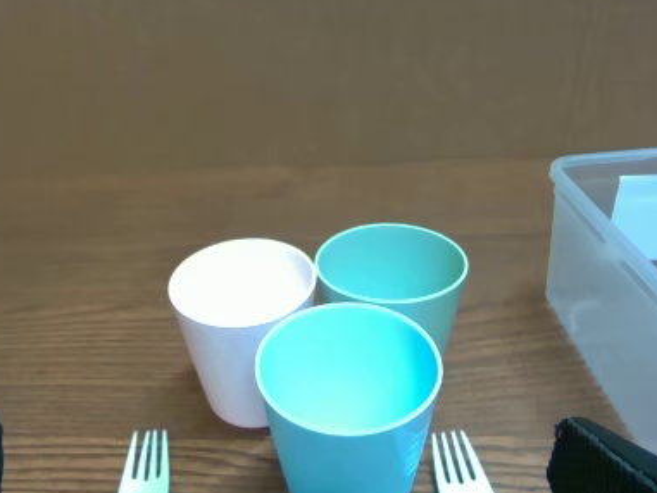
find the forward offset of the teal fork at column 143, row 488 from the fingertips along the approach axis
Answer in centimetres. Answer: 12.1 centimeters
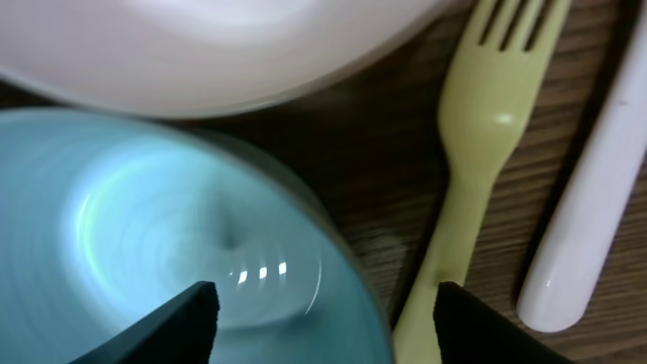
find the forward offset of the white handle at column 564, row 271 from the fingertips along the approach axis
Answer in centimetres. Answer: 1.3 centimeters
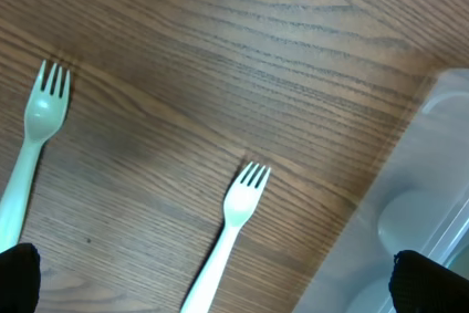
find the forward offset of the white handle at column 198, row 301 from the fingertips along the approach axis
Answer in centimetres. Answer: 13.6 centimeters
